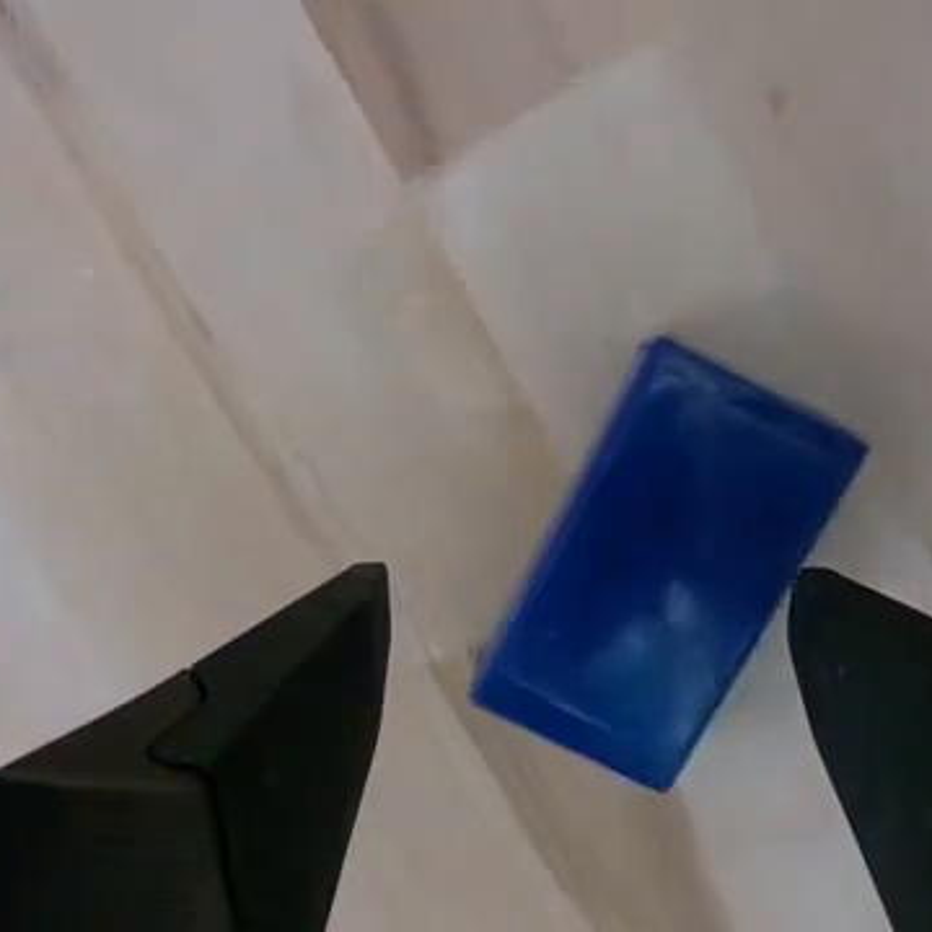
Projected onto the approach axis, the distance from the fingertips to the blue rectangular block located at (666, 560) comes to 16 mm.
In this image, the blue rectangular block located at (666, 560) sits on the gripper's right.
